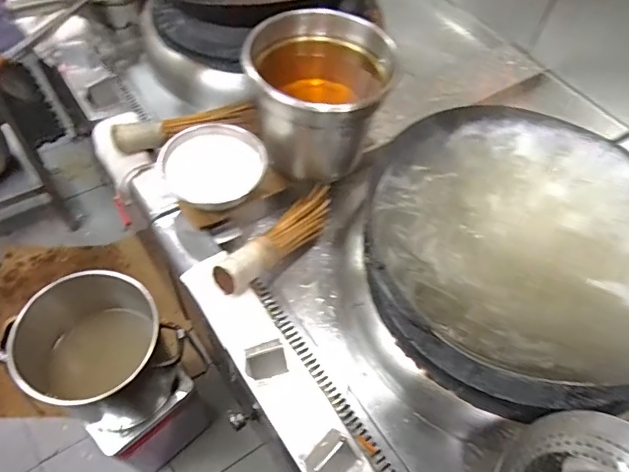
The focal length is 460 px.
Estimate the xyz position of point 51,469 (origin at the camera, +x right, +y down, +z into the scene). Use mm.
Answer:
(-741, 659, 1198)

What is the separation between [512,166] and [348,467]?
0.483m

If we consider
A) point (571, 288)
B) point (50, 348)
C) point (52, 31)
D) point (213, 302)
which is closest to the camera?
point (571, 288)

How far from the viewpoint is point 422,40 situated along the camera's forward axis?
1.139 metres

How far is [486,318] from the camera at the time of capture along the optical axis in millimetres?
526

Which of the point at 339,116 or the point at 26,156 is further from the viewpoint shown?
the point at 26,156

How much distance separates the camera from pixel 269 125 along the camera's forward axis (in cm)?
77.7

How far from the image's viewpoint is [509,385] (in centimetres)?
56.0

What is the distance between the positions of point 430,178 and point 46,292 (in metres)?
0.732

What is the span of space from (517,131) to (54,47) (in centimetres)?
91.3

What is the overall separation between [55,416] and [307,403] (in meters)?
1.043

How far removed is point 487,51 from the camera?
111.1cm

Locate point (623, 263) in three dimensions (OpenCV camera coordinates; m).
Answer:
(0.391, 0.037, 0.587)

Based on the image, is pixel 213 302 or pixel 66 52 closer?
pixel 213 302

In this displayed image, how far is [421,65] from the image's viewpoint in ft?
3.528

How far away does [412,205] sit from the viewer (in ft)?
2.054

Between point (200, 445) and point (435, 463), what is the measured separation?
86.4 cm

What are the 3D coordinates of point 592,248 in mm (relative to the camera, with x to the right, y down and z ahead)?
(359, 19, 601)

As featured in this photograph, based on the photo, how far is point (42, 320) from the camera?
2.862 feet

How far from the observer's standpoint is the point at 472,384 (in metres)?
0.571

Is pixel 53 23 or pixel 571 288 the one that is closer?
pixel 571 288

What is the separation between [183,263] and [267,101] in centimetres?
28.9

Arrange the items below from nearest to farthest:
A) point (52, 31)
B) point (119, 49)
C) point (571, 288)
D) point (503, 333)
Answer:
point (503, 333) < point (571, 288) < point (52, 31) < point (119, 49)
